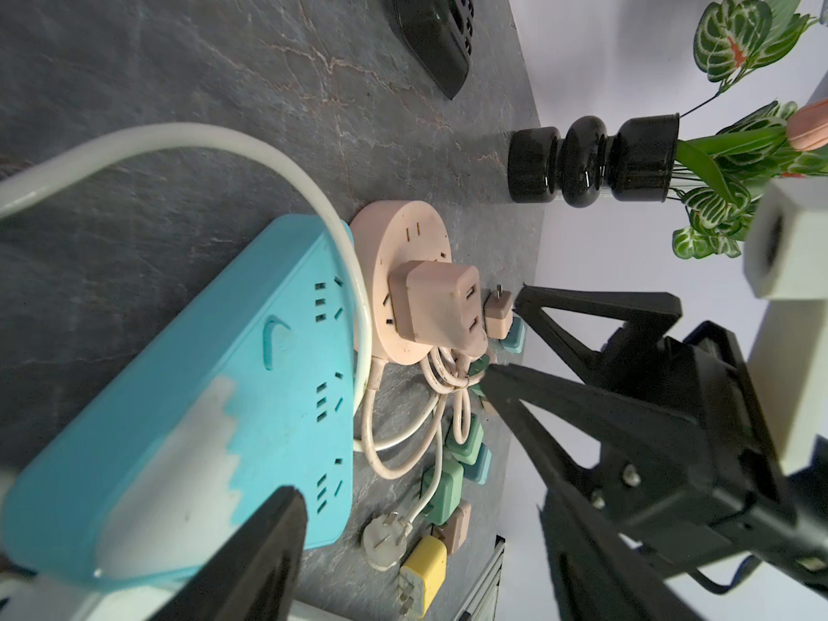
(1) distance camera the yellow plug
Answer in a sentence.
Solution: From where the picture was taken, the yellow plug is about 305 millimeters away.
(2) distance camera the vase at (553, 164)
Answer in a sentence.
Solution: From where the picture was taken, the vase is about 438 millimeters away.
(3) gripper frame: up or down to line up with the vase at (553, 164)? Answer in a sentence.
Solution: In the tool frame, the vertical direction toward the vase at (553, 164) is up.
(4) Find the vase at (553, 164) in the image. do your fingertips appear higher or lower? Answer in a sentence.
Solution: The fingertips are lower in the image.
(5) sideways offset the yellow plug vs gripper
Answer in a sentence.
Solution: The lateral offset of the yellow plug from the gripper fingertips is 4 millimeters right.
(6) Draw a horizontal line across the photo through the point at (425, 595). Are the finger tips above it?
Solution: Yes.
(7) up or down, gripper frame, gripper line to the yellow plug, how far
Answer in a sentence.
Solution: In the end effector's frame, the yellow plug's up/down displacement from the approach line is 244 millimeters down.
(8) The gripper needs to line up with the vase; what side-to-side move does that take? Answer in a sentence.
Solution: Compared with the fingertips, the vase sits off to the side by 171 millimeters right.
